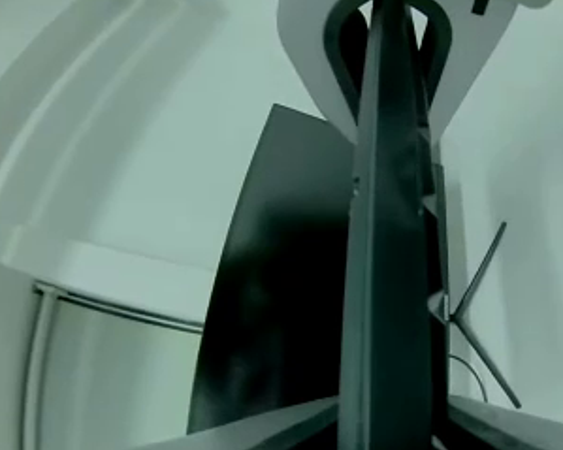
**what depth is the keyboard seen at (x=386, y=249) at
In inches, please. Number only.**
2.8

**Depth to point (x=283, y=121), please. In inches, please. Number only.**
20.8

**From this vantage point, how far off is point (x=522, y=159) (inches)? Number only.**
16.1

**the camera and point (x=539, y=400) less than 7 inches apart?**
Nope

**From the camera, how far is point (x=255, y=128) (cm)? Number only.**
82.3

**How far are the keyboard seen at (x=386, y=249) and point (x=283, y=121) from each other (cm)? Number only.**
49.9

